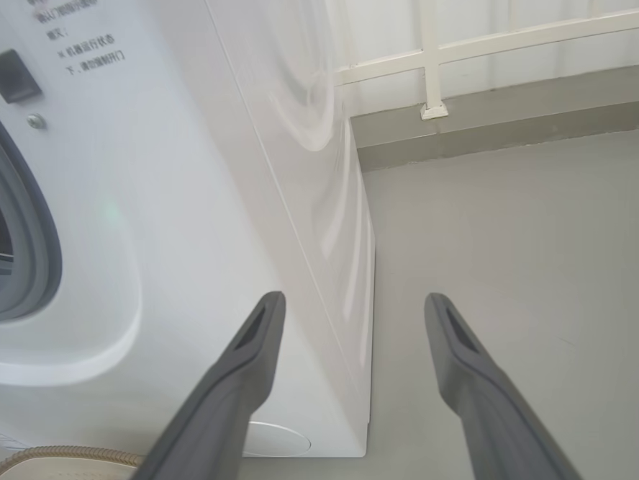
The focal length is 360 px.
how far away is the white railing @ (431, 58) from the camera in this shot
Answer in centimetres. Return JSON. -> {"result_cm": 82.1}
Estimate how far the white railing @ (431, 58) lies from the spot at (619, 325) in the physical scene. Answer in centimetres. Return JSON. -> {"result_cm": 67.9}
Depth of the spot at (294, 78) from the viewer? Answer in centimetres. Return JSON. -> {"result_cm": 29.5}
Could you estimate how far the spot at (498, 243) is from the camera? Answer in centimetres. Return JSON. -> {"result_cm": 62.1}
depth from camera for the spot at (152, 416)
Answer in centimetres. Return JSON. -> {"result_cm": 37.0}
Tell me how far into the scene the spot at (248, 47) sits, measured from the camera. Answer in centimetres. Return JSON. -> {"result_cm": 20.6}
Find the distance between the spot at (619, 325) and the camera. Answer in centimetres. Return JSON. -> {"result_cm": 43.9}
